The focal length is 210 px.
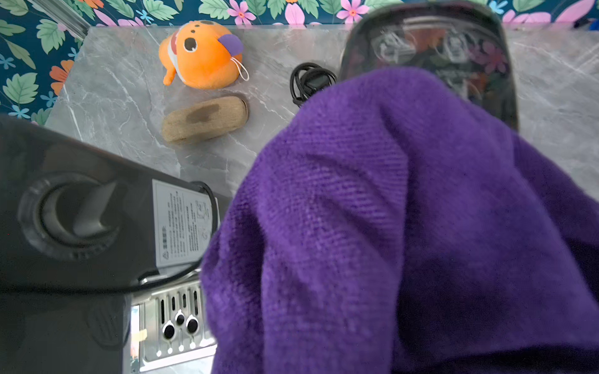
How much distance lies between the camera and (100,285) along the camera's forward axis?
149mm

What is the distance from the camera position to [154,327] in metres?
0.32

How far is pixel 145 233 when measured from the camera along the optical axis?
19.3cm

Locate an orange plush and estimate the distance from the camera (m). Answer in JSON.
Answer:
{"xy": [200, 54], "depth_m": 0.349}

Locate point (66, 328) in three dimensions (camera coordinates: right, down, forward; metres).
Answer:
(-0.134, 0.076, 0.130)

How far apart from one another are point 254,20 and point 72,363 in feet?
1.82

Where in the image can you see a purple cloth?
(389,227)

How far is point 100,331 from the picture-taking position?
144mm

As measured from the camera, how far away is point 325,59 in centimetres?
41.5

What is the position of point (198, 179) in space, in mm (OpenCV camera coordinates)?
(-187, -13, 404)

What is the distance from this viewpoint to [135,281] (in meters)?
0.17

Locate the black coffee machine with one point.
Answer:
(431, 44)

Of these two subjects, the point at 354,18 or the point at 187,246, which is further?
the point at 354,18

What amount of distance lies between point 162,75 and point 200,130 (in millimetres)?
213

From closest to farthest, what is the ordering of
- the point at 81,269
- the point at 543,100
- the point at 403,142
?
1. the point at 403,142
2. the point at 81,269
3. the point at 543,100

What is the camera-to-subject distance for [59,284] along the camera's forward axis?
13.0cm

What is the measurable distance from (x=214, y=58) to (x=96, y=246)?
1.031ft

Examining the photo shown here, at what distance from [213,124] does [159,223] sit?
22.1 centimetres

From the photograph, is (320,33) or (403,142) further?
(320,33)

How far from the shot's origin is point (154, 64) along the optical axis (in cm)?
49.4
